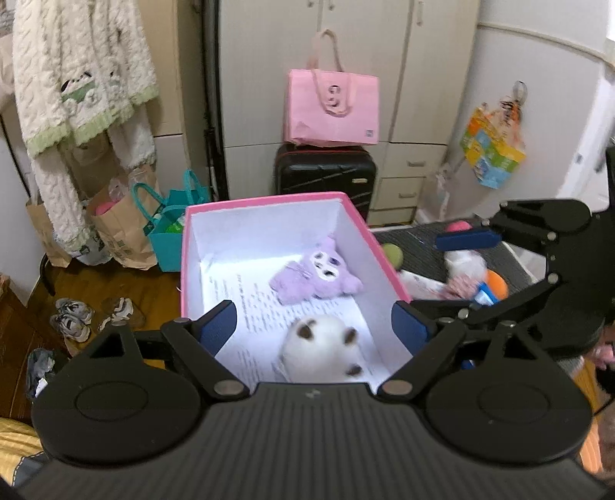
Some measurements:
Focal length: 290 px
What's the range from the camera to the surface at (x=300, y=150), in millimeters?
979
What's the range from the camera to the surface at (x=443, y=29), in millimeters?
836
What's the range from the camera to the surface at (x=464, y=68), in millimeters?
970
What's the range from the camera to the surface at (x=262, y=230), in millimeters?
378
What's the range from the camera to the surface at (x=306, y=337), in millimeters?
260
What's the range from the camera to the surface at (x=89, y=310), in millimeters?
932
